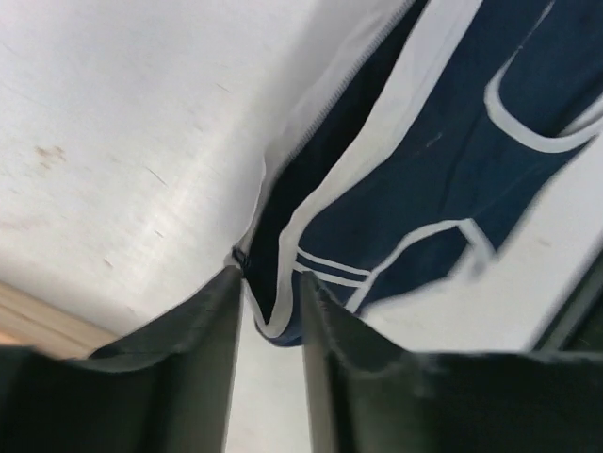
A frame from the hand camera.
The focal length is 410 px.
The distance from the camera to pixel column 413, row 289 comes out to 284 millimetres.
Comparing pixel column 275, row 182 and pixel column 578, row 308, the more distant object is pixel column 578, row 308.
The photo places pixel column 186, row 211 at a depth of 257 millimetres.
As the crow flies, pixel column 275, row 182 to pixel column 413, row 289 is 120 millimetres.
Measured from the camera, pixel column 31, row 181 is 241 millimetres away.
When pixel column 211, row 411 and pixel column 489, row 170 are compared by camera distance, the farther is pixel column 489, row 170.
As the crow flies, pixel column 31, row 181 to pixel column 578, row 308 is 386 millimetres.
